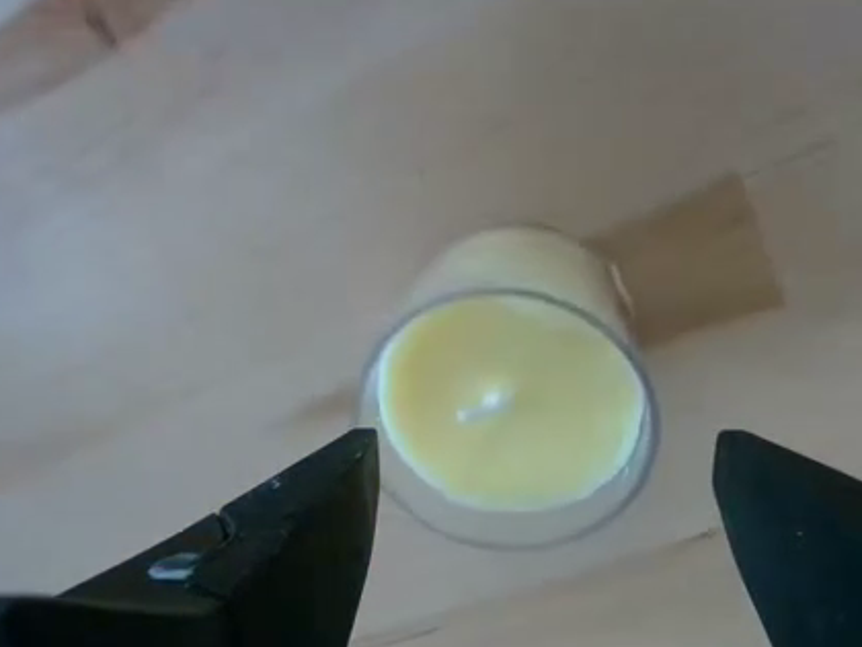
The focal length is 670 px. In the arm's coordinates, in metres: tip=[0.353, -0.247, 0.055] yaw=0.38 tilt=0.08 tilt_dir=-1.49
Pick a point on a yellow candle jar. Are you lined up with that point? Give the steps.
Yellow candle jar: at (507, 405)
Going straight down, the gripper lands at: (540, 427)
Gap right in the image: about -0.006 m
Gap up in the image: about 0.004 m
Image right, in the arm's axes = (cos(yaw), sin(yaw)) = (cos(0.38), sin(0.38)) = (0.929, 0.371)
Image up, in the arm's axes = (-sin(yaw), cos(yaw)) = (-0.371, 0.929)
Move = gap right * image right + gap up * image up = -0.006 * (0.929, 0.371) + 0.004 * (-0.371, 0.929) = (-0.007, 0.001) m
Goal = tip + move = (0.353, -0.247) + (-0.007, 0.001) = (0.346, -0.246) m
Distance to move = sqrt((-0.007)^2 + 0.001^2) = 0.007 m
Lined up (within 0.02 m)? 0.007 < 0.02, so yes
